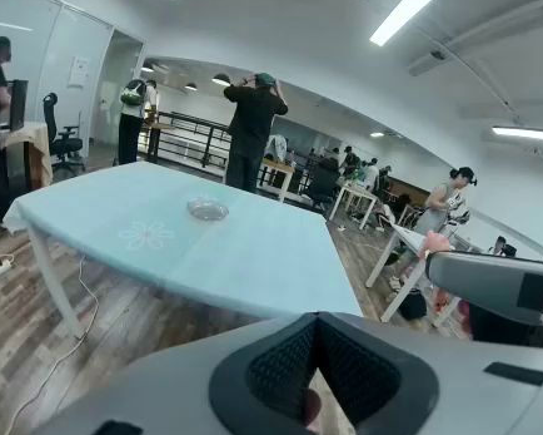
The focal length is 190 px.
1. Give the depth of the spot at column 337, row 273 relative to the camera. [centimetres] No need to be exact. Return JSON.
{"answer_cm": 59}
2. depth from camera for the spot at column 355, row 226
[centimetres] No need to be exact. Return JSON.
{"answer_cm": 347}
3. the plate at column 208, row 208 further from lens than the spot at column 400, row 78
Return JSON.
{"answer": false}
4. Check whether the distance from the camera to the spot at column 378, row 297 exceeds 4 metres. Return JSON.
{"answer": false}
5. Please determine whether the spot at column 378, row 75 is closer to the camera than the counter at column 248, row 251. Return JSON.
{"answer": false}
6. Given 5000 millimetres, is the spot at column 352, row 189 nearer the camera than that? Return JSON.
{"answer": true}
